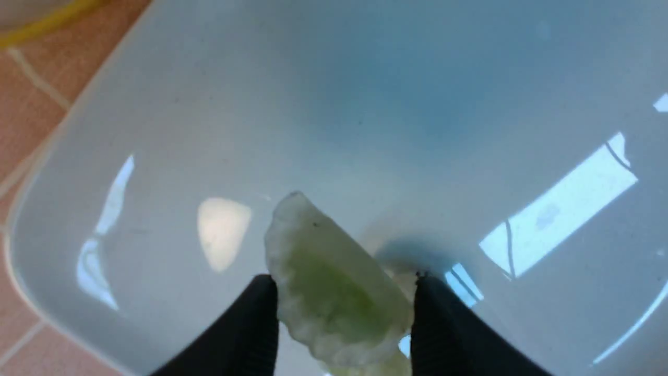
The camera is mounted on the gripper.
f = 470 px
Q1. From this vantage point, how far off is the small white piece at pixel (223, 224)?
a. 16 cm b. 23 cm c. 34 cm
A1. a

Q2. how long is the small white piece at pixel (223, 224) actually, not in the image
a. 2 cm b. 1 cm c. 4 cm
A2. a

